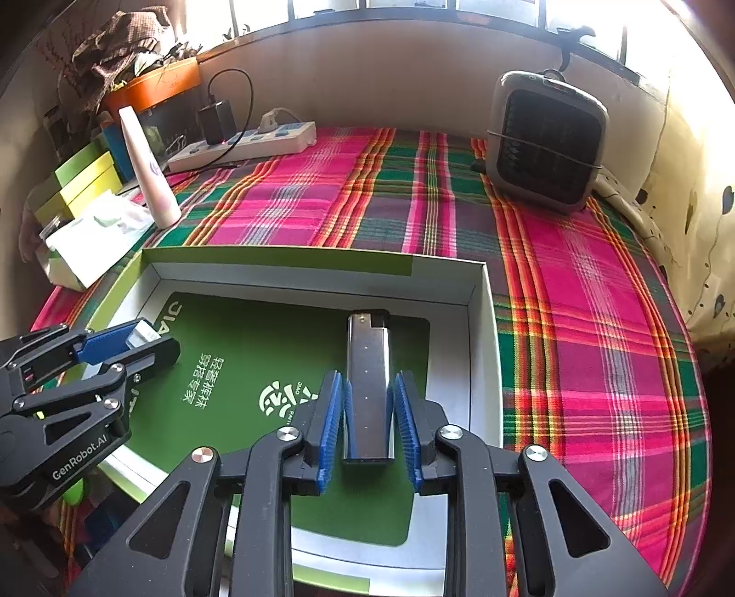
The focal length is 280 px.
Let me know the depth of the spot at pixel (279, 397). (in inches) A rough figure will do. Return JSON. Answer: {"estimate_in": 5}
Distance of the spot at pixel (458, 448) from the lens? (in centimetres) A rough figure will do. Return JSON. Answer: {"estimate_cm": 7}
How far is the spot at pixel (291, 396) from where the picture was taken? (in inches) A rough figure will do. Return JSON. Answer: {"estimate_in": 5}
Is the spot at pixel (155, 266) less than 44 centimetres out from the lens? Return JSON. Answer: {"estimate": true}
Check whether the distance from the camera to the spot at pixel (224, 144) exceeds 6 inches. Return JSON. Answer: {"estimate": true}
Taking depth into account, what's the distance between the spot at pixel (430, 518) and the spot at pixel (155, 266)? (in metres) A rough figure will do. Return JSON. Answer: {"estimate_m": 0.25}
